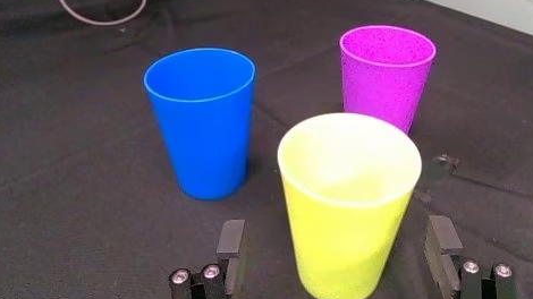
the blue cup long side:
9.5 cm
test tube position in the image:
no test tube visible
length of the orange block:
not in view
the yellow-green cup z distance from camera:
17.3 cm
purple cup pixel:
x=386, y=76
